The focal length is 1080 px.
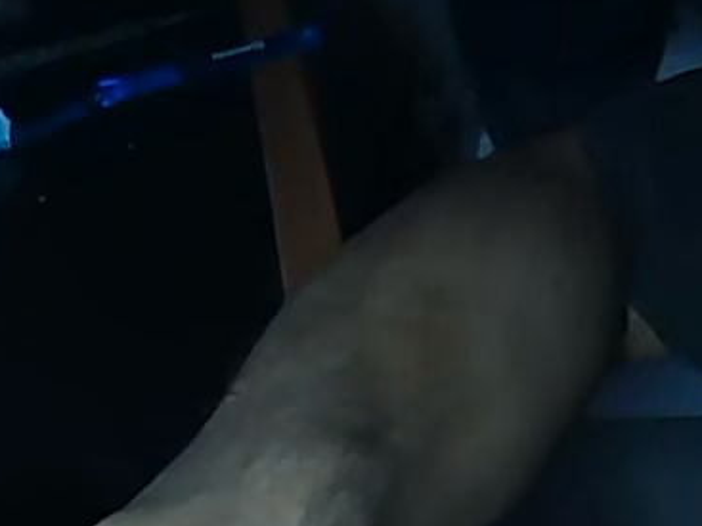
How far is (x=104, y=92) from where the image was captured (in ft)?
1.523

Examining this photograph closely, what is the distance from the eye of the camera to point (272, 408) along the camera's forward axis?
257mm

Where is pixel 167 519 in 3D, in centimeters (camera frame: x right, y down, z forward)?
(-3.8, 5.4, 22.2)

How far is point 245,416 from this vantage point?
25.8 cm

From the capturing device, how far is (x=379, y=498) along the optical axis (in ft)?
0.798

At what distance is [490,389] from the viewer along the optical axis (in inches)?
11.40

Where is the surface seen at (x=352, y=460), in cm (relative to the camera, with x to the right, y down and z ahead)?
(0.0, 4.4, 24.2)

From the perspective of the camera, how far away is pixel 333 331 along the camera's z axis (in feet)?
0.918

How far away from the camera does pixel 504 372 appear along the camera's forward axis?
0.295 meters

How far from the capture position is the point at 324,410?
0.829 feet

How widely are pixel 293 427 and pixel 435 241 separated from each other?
0.087 m

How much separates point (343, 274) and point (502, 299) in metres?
0.042

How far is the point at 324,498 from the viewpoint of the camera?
0.753 ft

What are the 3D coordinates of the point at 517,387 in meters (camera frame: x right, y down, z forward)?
(0.041, 0.033, 0.298)
